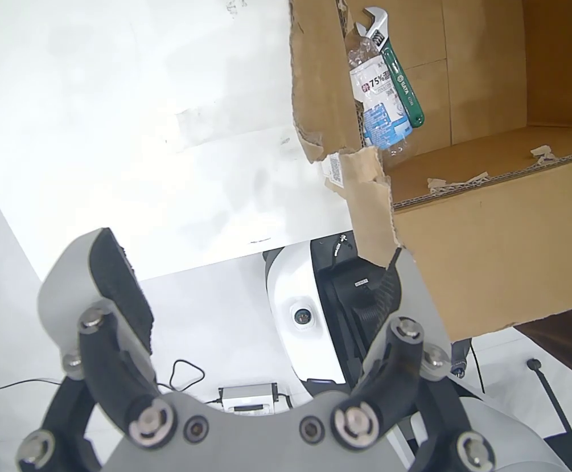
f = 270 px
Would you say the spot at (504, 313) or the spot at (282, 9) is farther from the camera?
Of the spot at (504, 313) and the spot at (282, 9), the one farther from the camera is the spot at (282, 9).

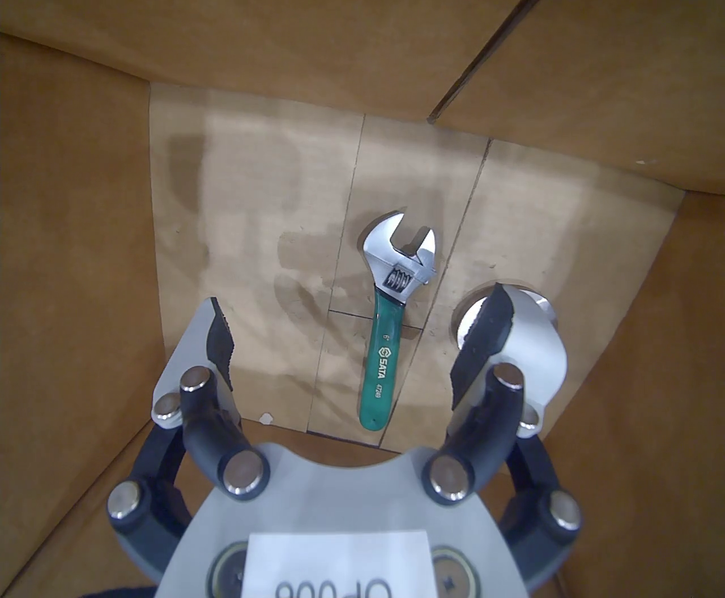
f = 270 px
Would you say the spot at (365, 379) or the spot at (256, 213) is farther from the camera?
Of the spot at (365, 379) and the spot at (256, 213), the one farther from the camera is the spot at (365, 379).

